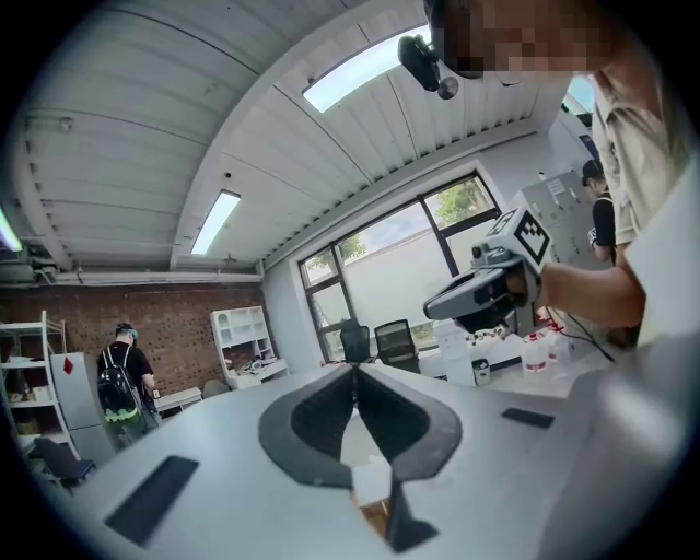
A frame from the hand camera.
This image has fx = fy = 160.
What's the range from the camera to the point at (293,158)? 1406 millimetres.
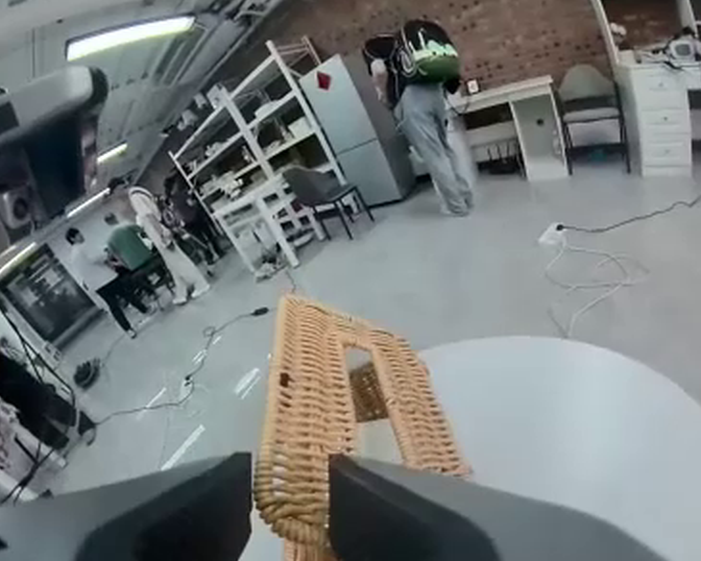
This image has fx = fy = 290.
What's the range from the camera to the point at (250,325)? 2125 millimetres.
